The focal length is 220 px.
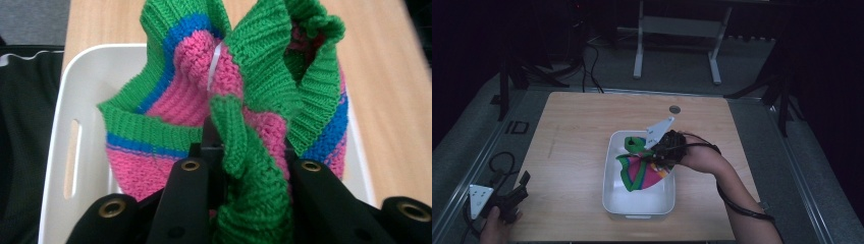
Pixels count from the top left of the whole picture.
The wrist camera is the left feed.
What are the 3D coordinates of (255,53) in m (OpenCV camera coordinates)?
(0.015, -0.026, 0.084)

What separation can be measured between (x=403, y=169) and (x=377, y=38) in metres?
0.233

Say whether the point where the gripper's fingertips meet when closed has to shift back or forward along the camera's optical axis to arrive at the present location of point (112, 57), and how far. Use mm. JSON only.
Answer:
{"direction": "forward", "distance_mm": 121}

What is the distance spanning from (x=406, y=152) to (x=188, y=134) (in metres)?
0.386

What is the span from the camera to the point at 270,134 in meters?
0.081

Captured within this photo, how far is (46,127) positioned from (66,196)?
0.146 m

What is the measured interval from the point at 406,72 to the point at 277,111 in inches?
17.31

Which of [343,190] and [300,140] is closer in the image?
[343,190]

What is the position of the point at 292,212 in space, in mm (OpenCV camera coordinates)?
(24, 28, 69)

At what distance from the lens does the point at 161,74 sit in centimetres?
11.6

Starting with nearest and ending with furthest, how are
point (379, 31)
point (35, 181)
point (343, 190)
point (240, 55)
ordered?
point (343, 190)
point (240, 55)
point (35, 181)
point (379, 31)

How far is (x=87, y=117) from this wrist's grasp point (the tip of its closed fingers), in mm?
179

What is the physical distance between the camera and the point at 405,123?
0.356m

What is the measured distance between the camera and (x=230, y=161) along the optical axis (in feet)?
0.253

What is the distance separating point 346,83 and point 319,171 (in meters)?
0.348

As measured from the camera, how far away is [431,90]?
0.384 metres

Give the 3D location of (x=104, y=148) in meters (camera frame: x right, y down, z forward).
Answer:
(-0.131, 0.031, 0.260)

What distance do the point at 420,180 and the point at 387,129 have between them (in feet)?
0.281

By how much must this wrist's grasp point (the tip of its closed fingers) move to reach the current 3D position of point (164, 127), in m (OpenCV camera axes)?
(-0.038, -0.005, 0.014)

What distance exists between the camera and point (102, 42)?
0.299 metres

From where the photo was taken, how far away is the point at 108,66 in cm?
23.9

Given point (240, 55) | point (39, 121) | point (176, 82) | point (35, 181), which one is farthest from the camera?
point (39, 121)

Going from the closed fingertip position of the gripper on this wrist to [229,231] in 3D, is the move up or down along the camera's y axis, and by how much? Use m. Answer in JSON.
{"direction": "down", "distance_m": 0.026}

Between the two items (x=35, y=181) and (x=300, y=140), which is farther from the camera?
(x=35, y=181)

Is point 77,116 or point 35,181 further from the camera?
point 35,181

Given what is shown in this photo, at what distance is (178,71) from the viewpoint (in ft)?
0.343

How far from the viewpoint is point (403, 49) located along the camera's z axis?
0.400 m
